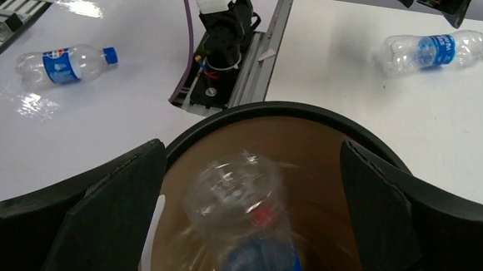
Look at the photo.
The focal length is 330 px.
In this image, the depth of the bottle near x=78, y=62 is roughly 577 mm.
Side to side, the width of the bottle near x=78, y=62 is about 58 mm.
